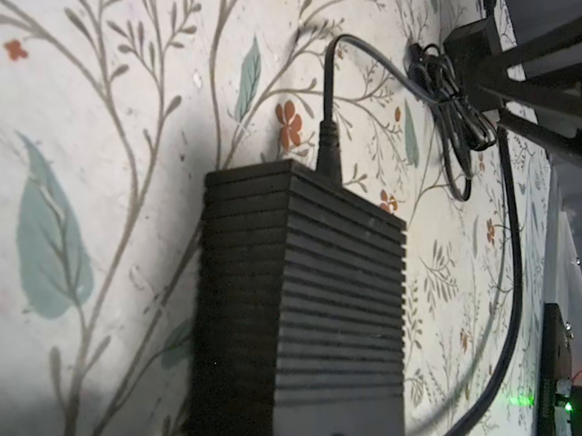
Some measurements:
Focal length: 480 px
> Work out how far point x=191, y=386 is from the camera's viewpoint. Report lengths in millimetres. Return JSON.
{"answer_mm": 116}
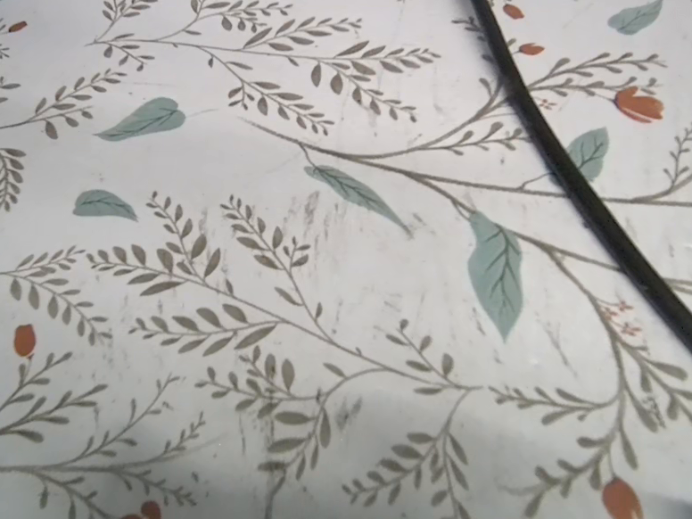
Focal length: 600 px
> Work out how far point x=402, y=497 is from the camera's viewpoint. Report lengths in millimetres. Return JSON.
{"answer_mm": 146}
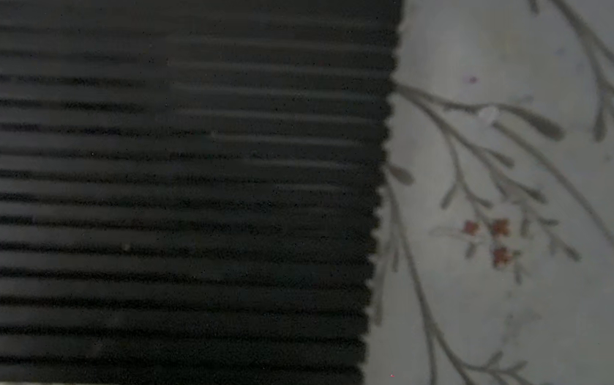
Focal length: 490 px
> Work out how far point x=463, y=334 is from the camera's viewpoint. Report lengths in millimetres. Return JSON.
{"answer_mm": 122}
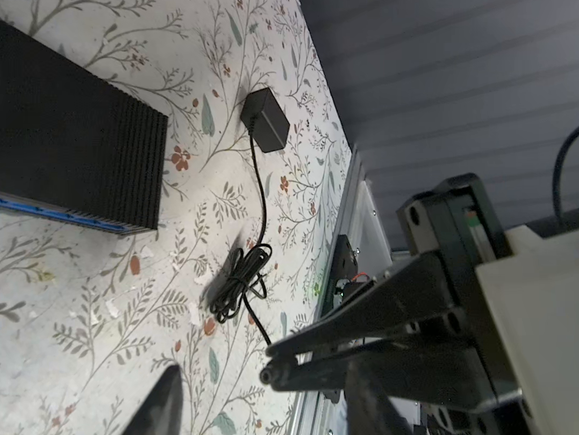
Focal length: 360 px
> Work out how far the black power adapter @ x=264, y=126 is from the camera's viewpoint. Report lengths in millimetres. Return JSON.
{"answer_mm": 340}
